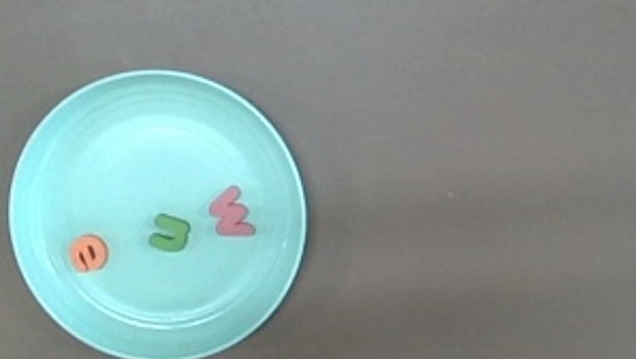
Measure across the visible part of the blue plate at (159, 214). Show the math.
Physical size ≈ 19.8 cm
Opposite edges: (9, 216), (306, 216)
Size in pixels = 306 - 9 = 297 px
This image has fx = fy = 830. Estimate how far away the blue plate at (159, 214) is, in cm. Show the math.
Distance = focal length * physical size / size in pixels = 830 * 19.8 / 297 = 55.3 cm
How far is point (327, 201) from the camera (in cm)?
57.1
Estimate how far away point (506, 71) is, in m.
0.557
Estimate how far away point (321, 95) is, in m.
0.563
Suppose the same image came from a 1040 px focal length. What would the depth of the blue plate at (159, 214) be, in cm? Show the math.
Distance = focal length * physical size / size in pixels = 1040 * 19.8 / 297 = 69.3 cm
